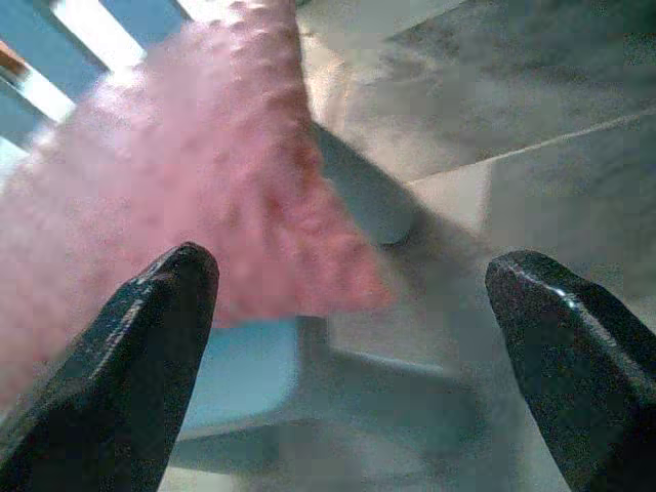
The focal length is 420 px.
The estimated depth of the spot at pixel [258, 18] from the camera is 253 mm.
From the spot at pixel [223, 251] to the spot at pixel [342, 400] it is 160 mm.
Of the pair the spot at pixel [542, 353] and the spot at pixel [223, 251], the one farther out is the spot at pixel [223, 251].
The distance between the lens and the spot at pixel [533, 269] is 87 mm.
